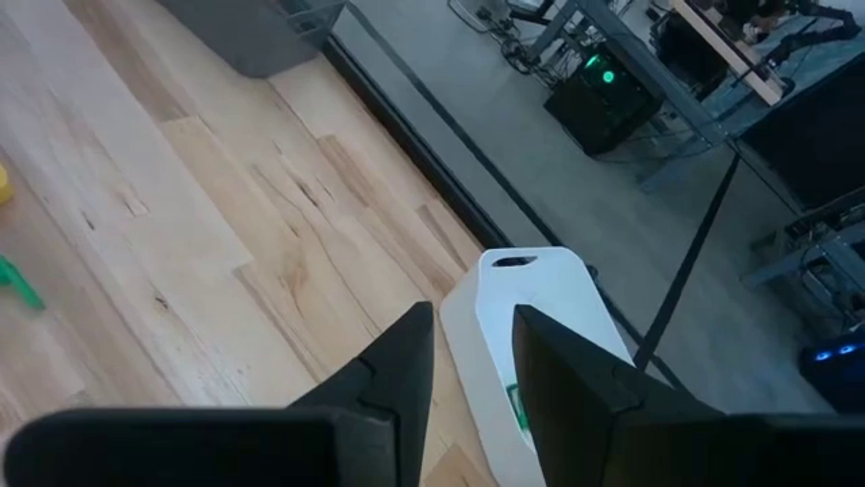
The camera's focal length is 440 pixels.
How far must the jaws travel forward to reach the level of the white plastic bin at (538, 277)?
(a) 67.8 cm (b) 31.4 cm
b
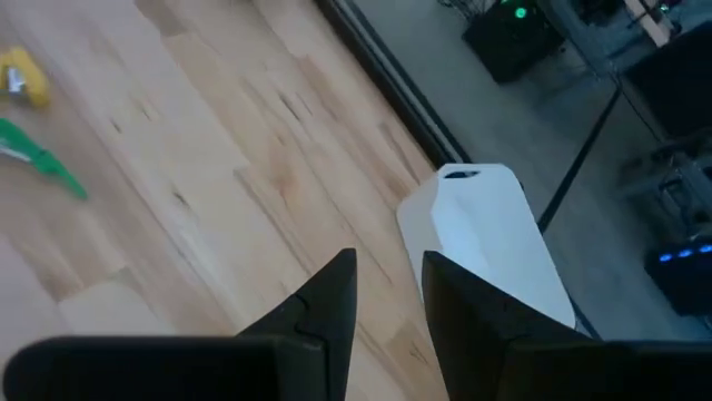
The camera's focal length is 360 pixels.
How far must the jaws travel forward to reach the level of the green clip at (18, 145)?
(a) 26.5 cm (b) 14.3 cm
b
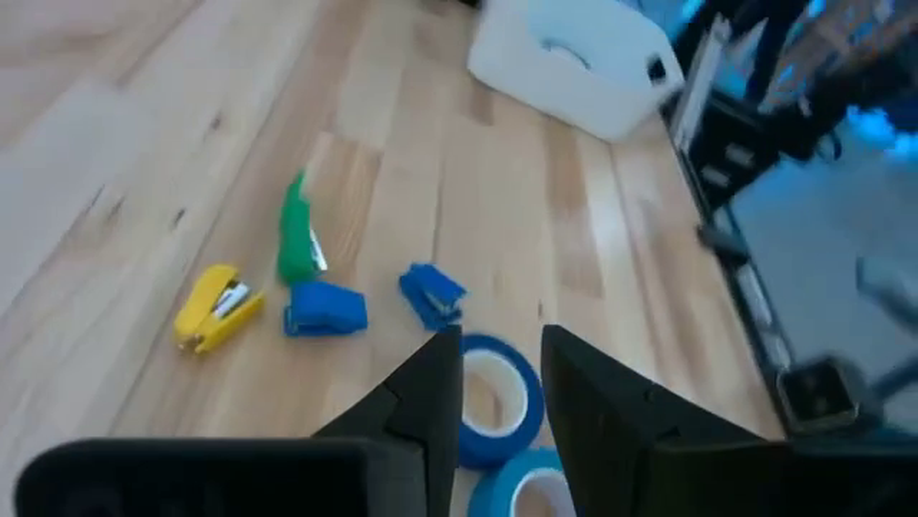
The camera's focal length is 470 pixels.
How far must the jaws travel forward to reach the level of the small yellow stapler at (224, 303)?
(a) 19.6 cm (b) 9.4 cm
b
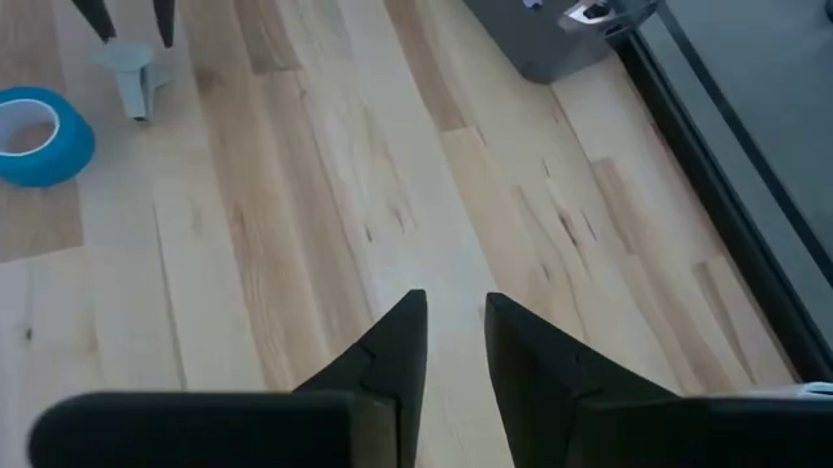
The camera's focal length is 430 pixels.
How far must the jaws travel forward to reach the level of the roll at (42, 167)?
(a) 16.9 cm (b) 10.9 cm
a
